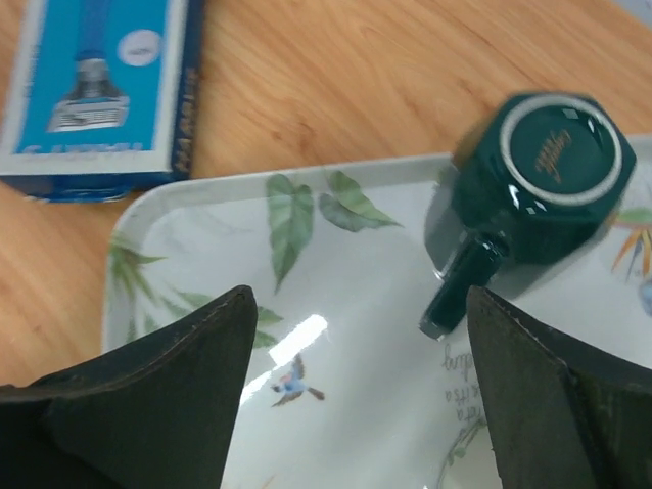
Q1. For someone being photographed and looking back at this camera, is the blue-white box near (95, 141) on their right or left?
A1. right

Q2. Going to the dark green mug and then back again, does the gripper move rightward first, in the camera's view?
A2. yes

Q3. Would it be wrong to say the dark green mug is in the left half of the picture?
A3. yes

